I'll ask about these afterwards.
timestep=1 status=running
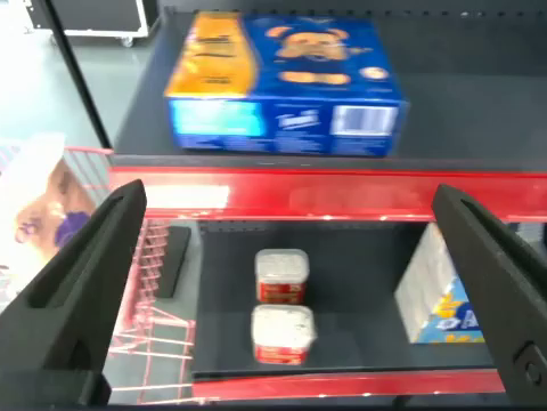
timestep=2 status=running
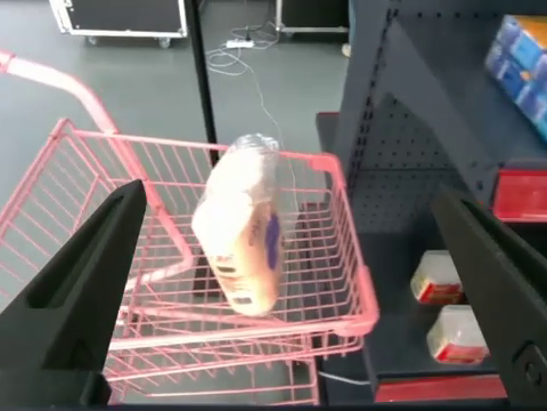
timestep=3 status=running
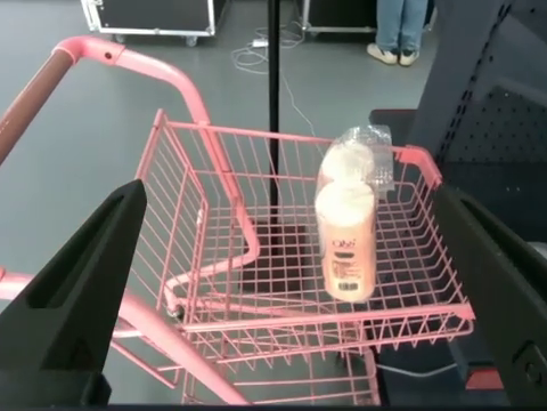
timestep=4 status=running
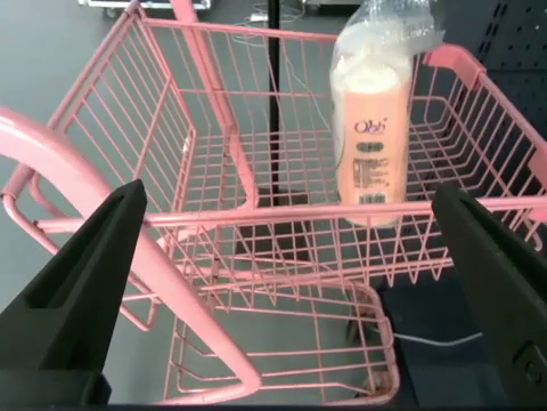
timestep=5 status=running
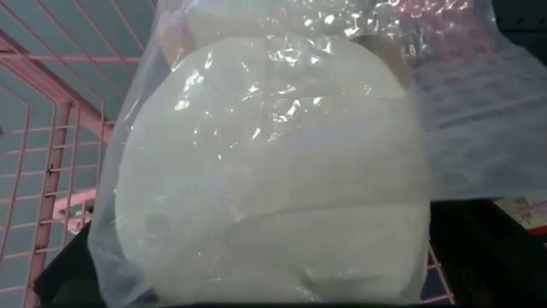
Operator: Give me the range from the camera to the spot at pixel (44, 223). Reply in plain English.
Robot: It's 24.7 centimeters away.
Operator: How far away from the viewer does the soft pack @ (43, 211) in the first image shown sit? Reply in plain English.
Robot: I'd say 47.9 centimeters.
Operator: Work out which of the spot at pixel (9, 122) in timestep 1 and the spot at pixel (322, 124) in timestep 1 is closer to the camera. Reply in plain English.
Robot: The spot at pixel (322, 124) in timestep 1, by the look of it.
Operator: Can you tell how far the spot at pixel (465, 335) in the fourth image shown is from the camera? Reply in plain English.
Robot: I'd estimate 82.9 centimeters.
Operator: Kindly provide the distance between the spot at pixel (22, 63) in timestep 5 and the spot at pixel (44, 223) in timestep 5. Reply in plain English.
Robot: The distance is about 14.4 centimeters.
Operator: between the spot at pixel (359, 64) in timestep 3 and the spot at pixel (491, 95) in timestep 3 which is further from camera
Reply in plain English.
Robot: The spot at pixel (359, 64) in timestep 3 is farther.
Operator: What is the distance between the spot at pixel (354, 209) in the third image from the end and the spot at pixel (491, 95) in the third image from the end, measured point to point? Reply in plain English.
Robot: About 31.9 centimeters, straight-line.
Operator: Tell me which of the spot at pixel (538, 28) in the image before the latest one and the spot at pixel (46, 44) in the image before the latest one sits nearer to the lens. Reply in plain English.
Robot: Should be the spot at pixel (538, 28) in the image before the latest one.
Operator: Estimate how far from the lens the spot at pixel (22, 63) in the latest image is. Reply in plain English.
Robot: Close to 25.2 centimeters.
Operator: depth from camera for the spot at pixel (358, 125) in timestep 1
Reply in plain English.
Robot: Estimated at 26.0 centimeters.
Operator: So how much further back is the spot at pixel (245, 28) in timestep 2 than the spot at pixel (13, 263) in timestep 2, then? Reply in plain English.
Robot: It's 127.7 centimeters farther away.
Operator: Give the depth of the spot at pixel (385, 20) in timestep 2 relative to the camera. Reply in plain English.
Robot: Approximately 49.2 centimeters.
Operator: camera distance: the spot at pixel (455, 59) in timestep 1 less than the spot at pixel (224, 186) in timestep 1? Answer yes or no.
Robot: No
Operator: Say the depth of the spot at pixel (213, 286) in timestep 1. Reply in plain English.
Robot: It's about 68.3 centimeters away.
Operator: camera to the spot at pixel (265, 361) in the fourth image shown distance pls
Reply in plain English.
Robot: Roughly 89.4 centimeters.
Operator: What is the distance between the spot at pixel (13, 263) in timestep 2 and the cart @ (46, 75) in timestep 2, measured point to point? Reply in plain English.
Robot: About 102.4 centimeters, straight-line.
